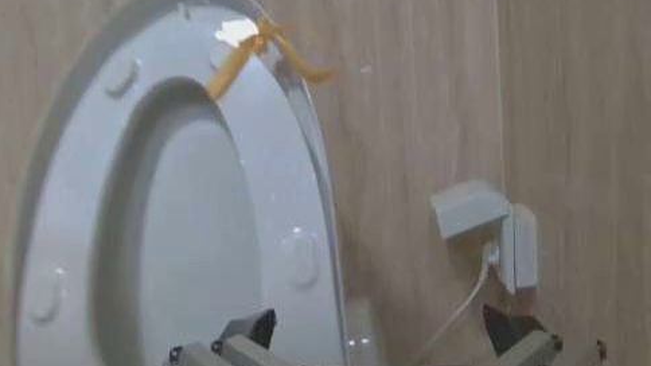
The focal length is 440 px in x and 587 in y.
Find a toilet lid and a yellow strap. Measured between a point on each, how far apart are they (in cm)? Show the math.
Toilet lid: at (176, 215), depth ≈ 54.1 cm
Yellow strap: at (250, 46), depth ≈ 50.4 cm
Difference in the image plane ≈ 18.0 cm
Depth difference = 54.1 − 50.4 = 3.7 cm
Distance = √(difference in the image plane² + depth difference²) = √(18.0² + 3.7²) = 18.4 cm
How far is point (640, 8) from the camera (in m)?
0.401
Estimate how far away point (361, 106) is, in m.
0.821
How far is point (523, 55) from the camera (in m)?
0.690
